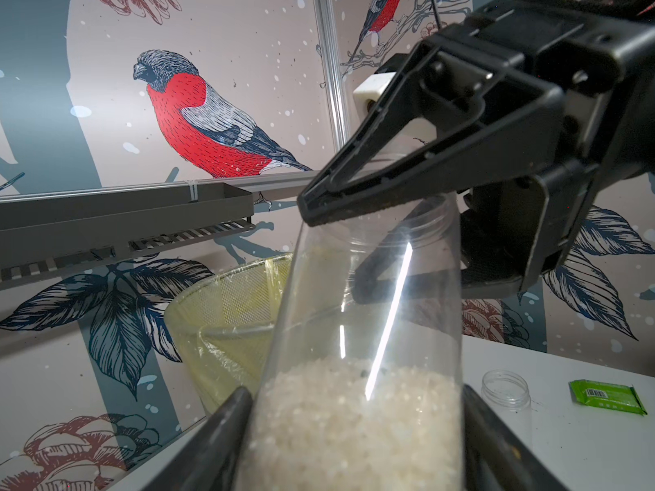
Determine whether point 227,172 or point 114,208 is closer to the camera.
Point 114,208 is closer to the camera.
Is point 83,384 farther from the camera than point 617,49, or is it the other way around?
Point 83,384, I'd say.
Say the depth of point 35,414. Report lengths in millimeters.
Close to 449 mm.
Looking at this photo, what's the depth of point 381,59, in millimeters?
Point 381,59 sits about 697 mm away.
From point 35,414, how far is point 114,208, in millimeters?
That's roughly 302 mm.
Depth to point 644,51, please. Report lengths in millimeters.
The depth is 59 mm.
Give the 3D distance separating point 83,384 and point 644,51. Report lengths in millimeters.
Estimated: 679 mm.
